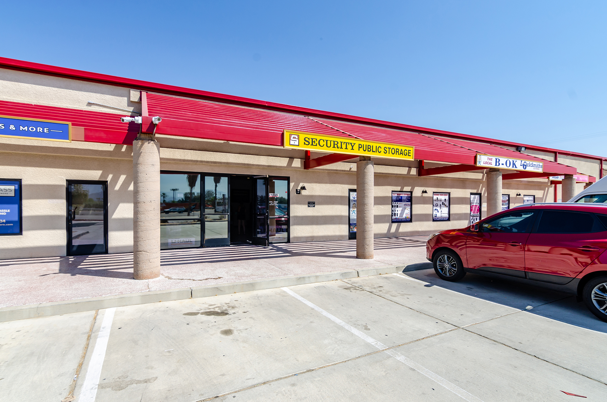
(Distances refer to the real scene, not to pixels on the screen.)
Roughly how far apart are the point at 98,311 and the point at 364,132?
871cm

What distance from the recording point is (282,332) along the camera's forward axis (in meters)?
4.35

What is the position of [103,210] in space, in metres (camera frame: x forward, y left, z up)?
(9.13, 5.88, -0.27)

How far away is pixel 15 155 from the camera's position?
8117mm

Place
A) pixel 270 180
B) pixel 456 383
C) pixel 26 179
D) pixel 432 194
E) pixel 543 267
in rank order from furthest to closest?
pixel 432 194 → pixel 270 180 → pixel 26 179 → pixel 543 267 → pixel 456 383

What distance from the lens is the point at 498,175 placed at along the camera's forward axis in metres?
11.1

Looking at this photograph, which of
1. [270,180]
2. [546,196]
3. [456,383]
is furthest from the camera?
[546,196]

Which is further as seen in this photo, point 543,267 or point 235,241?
point 235,241

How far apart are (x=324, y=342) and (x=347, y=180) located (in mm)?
9269

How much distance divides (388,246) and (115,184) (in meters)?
9.12

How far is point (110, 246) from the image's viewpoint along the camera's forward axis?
9.18 metres

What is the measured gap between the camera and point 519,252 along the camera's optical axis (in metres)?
5.85

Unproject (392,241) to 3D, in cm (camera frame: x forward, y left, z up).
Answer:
(1270, -362, -165)

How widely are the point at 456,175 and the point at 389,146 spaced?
8.38 meters

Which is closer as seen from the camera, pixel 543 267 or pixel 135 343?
pixel 135 343

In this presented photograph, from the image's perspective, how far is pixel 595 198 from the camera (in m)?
7.96

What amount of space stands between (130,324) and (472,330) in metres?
4.95

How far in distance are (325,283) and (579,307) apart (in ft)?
15.1

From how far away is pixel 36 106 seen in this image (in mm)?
6902

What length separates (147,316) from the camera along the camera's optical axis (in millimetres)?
4859

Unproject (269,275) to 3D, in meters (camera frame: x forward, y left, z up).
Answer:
(6.83, 0.74, -1.65)

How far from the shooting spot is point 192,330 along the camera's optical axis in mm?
4352
